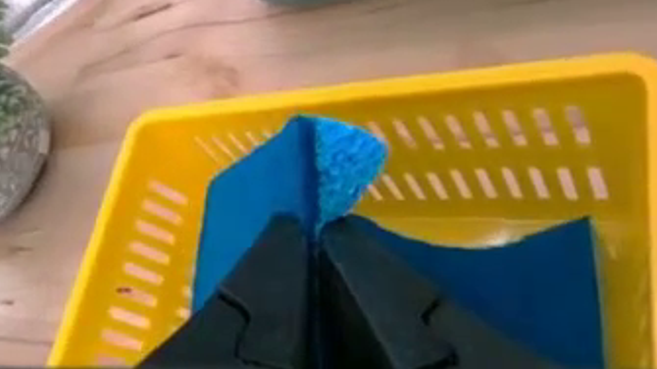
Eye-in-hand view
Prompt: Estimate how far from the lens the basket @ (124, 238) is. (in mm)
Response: It's about 198 mm away.

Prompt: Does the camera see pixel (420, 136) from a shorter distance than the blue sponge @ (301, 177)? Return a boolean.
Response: False

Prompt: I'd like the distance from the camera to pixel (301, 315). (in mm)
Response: It's about 72 mm away.

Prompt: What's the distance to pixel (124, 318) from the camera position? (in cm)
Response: Roughly 19.6 cm.

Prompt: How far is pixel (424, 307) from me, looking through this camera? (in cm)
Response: It's roughly 7.4 cm from the lens.

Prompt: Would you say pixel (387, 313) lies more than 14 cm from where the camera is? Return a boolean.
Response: False

